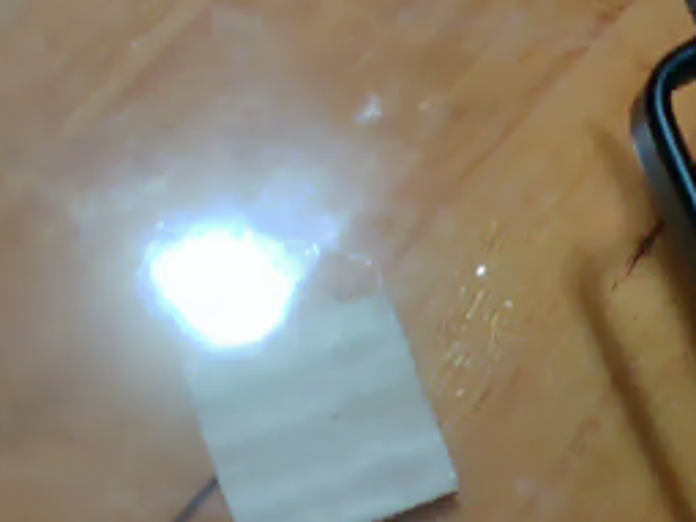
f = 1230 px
<question>How far from the camera would you say the surface at (88, 411) is (centimetres)? Don't use digits.</question>
<answer>thirty-nine centimetres</answer>
<question>Please report the distance between the lens and the surface at (113, 80). I need it in centimetres. Don't use digits.</question>
<answer>forty centimetres</answer>
<question>Distance of the surface at (462, 179) from camera < 30 centimetres? True or false?</question>
<answer>false</answer>
<question>The surface at (615, 389): less than 80 centimetres from camera? True or false?</question>
<answer>true</answer>
